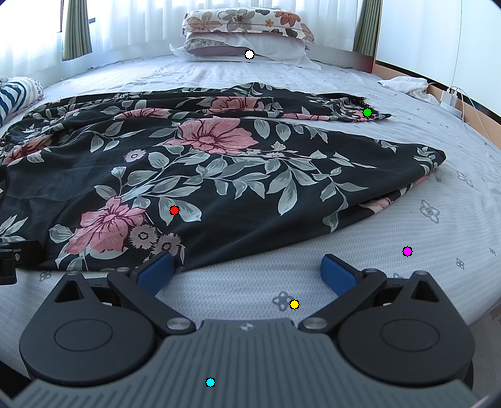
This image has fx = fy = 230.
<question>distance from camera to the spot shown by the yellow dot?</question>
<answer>12.1 centimeters.</answer>
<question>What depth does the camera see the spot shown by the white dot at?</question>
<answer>105.7 centimeters.</answer>
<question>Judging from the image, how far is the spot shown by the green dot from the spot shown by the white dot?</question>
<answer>85.4 centimeters.</answer>
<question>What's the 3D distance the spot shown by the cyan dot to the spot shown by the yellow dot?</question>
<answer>9.3 centimeters.</answer>
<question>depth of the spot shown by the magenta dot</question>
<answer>15.5 centimeters.</answer>
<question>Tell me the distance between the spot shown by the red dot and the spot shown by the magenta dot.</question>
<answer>18.8 centimeters.</answer>
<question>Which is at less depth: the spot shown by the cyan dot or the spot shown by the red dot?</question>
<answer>The spot shown by the cyan dot.</answer>
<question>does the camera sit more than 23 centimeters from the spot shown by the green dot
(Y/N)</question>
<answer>Y.</answer>
